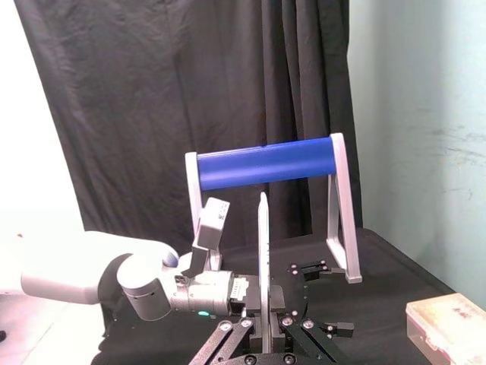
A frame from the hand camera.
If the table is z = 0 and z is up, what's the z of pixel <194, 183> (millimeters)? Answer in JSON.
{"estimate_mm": 228}
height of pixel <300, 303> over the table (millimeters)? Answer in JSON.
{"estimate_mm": 113}
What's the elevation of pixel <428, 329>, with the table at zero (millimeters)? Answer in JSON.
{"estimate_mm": 46}
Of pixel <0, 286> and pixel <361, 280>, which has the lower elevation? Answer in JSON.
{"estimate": "pixel <361, 280>"}
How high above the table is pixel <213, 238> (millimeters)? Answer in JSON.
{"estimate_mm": 226}
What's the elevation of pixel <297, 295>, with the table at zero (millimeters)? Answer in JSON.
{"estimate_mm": 117}
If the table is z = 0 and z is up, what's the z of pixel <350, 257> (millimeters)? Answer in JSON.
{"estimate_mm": 51}
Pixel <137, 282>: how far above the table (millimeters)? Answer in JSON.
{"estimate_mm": 159}
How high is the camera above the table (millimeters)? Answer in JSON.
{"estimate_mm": 350}
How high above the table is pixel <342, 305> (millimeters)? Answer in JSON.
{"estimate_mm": 0}
